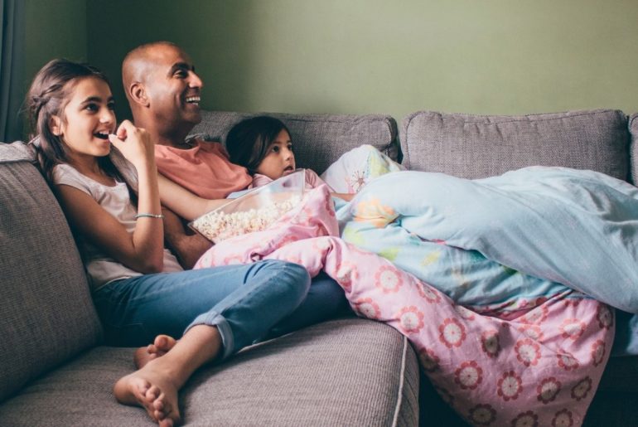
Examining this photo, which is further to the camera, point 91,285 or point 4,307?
point 91,285

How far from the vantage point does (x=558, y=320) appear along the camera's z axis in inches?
52.7

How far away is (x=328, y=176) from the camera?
206cm

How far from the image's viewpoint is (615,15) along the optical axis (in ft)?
7.70

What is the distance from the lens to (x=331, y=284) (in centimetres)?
133

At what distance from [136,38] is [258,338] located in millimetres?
1757

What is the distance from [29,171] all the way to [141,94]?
711 mm

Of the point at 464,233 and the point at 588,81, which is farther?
the point at 588,81

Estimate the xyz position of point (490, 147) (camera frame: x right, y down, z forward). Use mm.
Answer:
(563, -214, 2039)

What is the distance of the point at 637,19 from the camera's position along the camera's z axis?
235 cm

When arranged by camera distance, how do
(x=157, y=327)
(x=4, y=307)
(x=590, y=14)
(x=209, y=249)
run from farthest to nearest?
(x=590, y=14)
(x=209, y=249)
(x=157, y=327)
(x=4, y=307)

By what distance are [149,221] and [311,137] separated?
2.91 ft

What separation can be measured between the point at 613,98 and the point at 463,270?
1.42 m

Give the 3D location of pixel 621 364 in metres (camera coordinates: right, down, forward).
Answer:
(0.69, 0.34, 1.41)

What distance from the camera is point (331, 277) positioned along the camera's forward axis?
4.37ft

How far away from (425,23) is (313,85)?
497 millimetres

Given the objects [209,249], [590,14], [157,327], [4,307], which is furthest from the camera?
[590,14]

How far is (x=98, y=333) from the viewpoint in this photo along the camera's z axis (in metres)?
1.25

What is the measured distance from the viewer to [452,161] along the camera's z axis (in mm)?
2047

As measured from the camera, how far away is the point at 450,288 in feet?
4.47

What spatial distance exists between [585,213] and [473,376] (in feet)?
1.59

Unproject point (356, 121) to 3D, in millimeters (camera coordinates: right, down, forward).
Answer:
(132, -322, 2184)

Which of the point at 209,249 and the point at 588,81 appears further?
the point at 588,81
